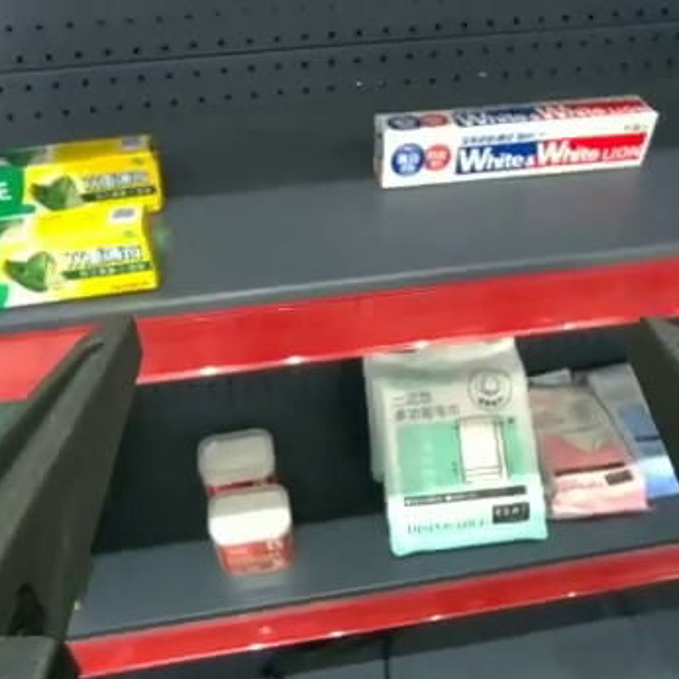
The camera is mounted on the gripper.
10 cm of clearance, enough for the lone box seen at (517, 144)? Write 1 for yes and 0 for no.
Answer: 1
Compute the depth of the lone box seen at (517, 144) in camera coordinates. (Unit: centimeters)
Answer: It's roughly 47.6 cm from the lens.
